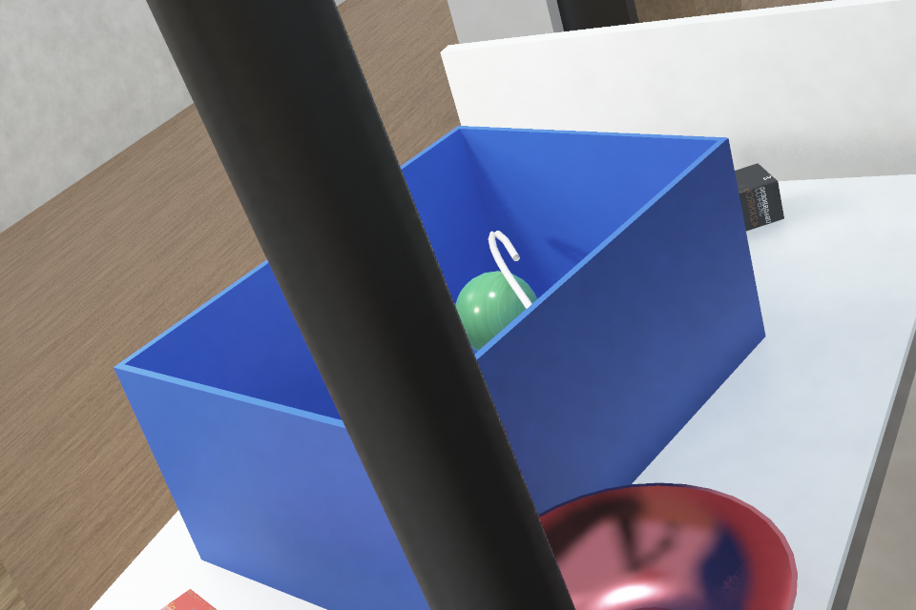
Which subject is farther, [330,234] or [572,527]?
[572,527]

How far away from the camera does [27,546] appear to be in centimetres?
271.2

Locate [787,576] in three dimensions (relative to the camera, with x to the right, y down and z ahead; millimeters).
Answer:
(181, 149, 739)

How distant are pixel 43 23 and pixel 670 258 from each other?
405.9 cm

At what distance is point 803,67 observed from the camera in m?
1.272

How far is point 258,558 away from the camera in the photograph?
3.022 feet

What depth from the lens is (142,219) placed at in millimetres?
4192

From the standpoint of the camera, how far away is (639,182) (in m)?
1.034

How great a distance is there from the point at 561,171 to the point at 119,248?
314.7 cm

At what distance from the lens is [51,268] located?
403.7 cm

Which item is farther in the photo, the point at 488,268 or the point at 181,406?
the point at 488,268

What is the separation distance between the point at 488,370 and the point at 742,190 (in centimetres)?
47.7

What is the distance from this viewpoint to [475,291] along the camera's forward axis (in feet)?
3.379

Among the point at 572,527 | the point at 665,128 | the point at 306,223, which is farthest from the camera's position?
the point at 665,128

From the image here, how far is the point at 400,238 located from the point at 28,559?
2.418 metres

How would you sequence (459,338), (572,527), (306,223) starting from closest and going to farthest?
(306,223), (459,338), (572,527)

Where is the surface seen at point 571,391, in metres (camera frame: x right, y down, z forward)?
(0.072, 0.055, 0.859)

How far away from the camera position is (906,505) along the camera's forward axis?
1493 mm

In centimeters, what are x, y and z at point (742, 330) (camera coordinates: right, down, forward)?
(21.5, 1.9, 101.5)

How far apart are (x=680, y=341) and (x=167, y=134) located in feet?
13.722

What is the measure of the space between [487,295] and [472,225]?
148mm

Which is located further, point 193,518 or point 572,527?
point 193,518

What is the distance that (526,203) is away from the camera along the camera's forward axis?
112.6 cm
